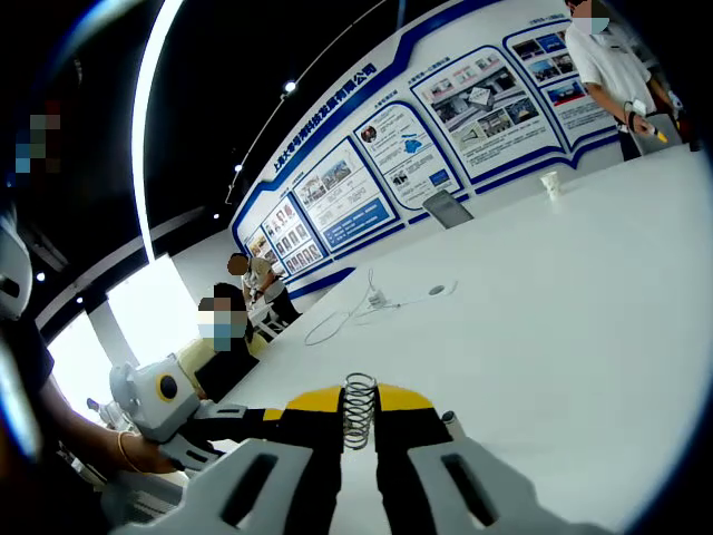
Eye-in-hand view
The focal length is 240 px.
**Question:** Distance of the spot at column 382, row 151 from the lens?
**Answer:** Depth: 210 cm.

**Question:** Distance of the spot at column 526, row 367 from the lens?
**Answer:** Depth: 20 cm.

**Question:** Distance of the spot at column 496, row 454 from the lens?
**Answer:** Depth: 13 cm.

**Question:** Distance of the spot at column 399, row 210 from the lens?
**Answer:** Depth: 236 cm.

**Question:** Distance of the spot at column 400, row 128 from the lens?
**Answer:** Depth: 188 cm.

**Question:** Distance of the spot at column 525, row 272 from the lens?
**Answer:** Depth: 36 cm.

